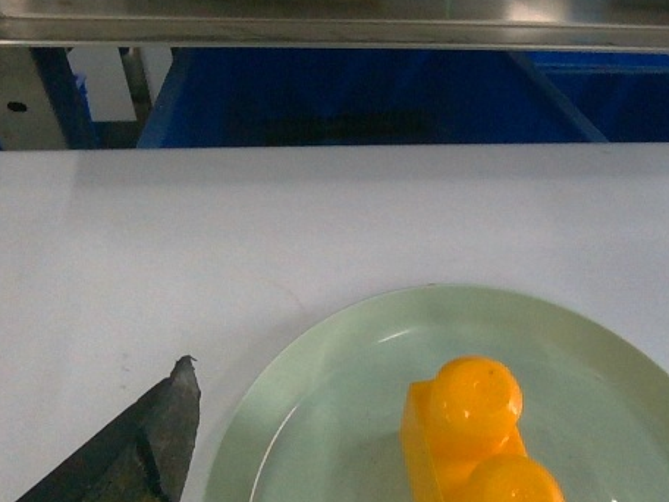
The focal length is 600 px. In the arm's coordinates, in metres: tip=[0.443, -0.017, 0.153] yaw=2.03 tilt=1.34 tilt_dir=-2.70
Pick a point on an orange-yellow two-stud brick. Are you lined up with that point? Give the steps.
Orange-yellow two-stud brick: at (481, 477)
Going straight down, the gripper lands: below the image
Error right in the image ≈ 0.019 m
Error up in the image ≈ 0.018 m
Image right, in the arm's axes = (cos(yaw), sin(yaw)) = (cos(2.03), sin(2.03)) = (-0.443, 0.896)
Image up, in the arm's axes = (-sin(yaw), cos(yaw)) = (-0.896, -0.443)
Move = error right · image right + error up · image up = 0.019 · (-0.443, 0.896) + 0.018 · (-0.896, -0.443) = (-0.025, 0.009) m
New position = tip + move = (0.443, -0.017) + (-0.025, 0.009) = (0.418, -0.008) m
Length of the move = √((-0.025)² + 0.009²) = 0.027 m
Lined up (within 0.02 m)? 0.027 ≥ 0.02, so no
